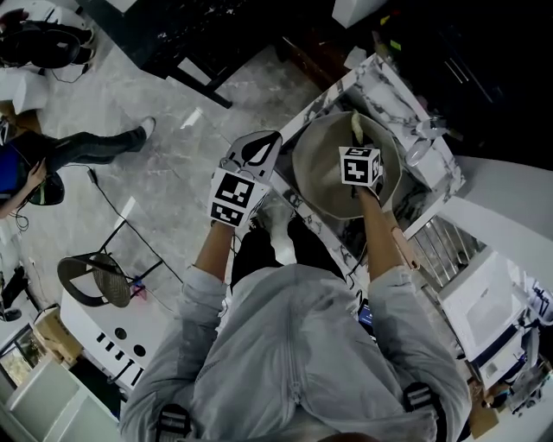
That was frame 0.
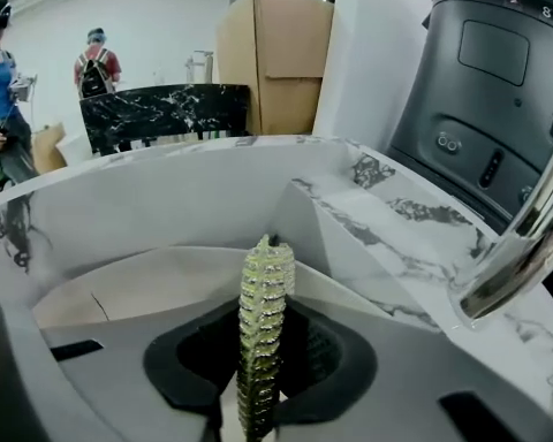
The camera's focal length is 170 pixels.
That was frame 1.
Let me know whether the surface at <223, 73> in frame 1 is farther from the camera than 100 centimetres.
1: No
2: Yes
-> 1
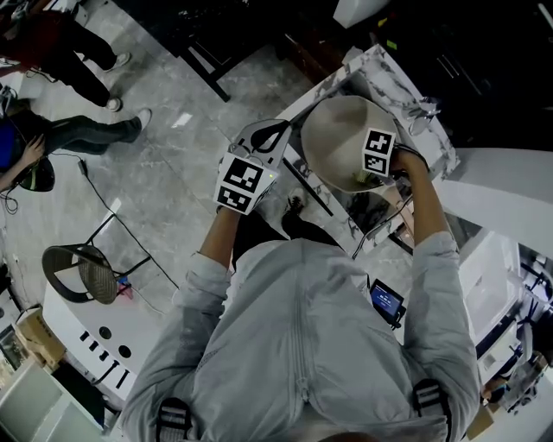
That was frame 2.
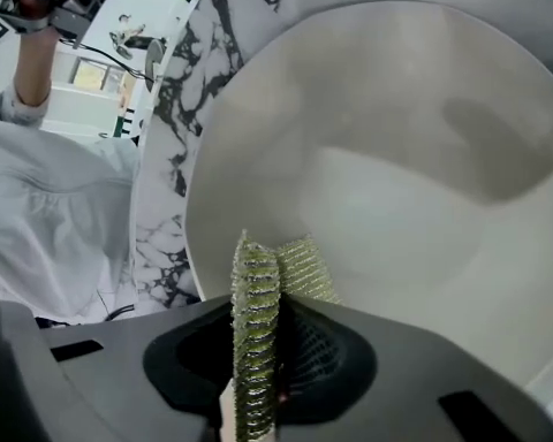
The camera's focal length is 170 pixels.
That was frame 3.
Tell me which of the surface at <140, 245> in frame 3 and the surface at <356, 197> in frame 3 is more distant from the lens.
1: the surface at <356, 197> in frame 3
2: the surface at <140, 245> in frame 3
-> 1
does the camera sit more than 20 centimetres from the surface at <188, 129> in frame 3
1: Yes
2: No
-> 2
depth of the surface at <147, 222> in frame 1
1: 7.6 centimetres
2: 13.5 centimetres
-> 2
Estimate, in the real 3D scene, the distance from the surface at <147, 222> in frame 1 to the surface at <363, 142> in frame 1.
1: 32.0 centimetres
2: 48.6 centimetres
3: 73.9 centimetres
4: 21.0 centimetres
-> 3
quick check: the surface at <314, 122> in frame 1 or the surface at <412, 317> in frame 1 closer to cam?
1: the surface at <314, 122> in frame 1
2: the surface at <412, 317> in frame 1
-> 2
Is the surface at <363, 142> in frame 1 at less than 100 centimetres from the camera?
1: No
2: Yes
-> 2
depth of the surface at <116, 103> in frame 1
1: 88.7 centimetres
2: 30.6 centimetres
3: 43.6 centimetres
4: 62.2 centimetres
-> 2
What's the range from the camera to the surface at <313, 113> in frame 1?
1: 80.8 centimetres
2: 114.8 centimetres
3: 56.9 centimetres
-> 3
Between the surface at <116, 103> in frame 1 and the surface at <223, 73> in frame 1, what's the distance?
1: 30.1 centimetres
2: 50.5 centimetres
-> 2
